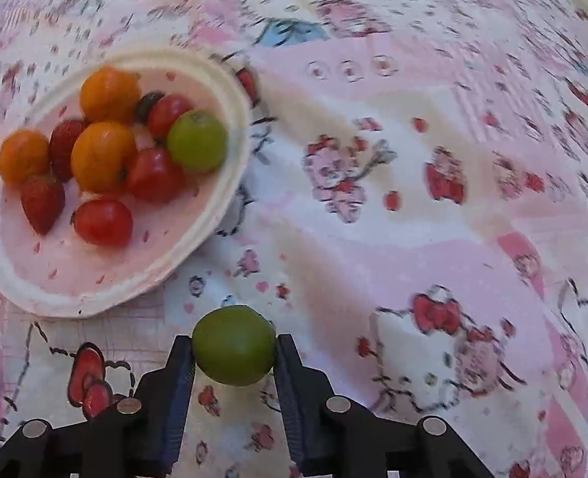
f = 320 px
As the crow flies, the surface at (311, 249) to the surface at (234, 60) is 5 inches.
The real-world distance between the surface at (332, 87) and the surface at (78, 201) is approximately 7 inches.
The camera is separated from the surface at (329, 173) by 7 inches.
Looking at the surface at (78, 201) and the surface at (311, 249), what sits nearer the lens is the surface at (311, 249).
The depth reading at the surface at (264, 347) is 5 inches.
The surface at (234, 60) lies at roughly 7 inches from the camera.
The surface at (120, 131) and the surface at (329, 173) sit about 5 inches from each other.
